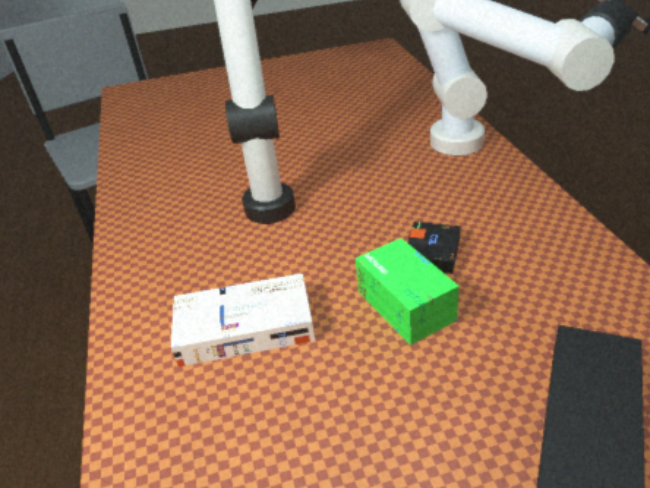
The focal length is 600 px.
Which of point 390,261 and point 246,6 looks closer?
point 390,261

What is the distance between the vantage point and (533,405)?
0.67 meters

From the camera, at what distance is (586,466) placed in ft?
1.80

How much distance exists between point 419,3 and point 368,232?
14.70 inches

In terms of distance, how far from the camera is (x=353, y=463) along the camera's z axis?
0.63m

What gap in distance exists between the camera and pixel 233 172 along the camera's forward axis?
115.9 cm

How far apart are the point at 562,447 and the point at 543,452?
0.065 ft

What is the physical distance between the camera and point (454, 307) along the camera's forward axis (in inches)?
30.09

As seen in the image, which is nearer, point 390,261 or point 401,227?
point 390,261

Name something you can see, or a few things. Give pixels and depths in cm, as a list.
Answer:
- box [436, 244]: 87.9 cm

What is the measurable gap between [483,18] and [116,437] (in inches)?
30.73

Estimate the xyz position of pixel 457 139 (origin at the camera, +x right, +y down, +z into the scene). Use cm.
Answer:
(24.7, -19.3, 110.8)

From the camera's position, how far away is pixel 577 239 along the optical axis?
0.89 metres

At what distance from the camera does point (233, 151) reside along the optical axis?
122.6 centimetres

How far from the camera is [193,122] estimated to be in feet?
4.44

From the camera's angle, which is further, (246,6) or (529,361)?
(246,6)

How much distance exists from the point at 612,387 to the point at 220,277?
1.826 feet

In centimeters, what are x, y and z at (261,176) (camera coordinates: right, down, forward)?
(-10.1, -10.7, 97.1)
